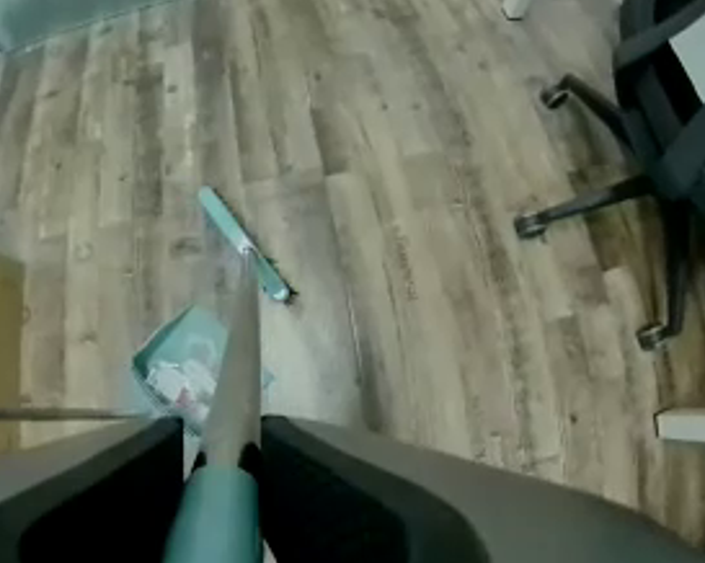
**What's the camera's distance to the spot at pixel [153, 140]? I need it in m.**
roughly 0.899 m

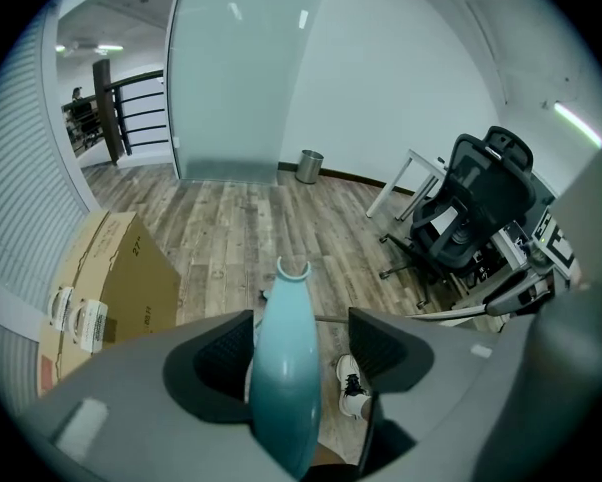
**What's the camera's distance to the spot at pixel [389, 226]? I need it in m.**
roughly 1.470 m

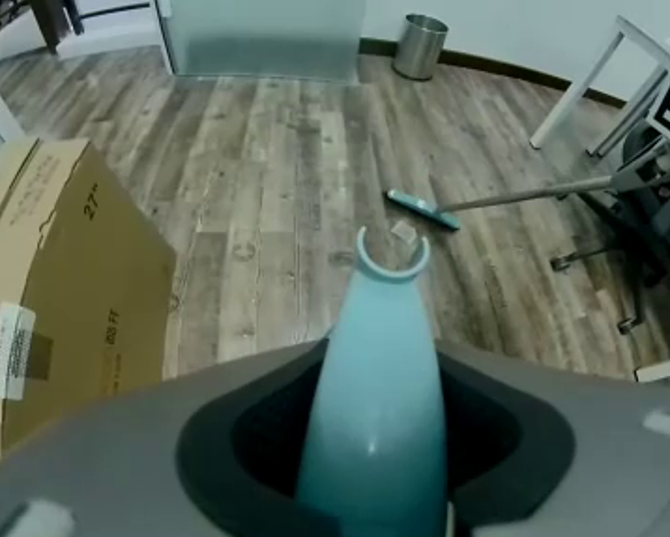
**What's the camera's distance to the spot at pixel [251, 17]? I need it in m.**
roughly 0.881 m

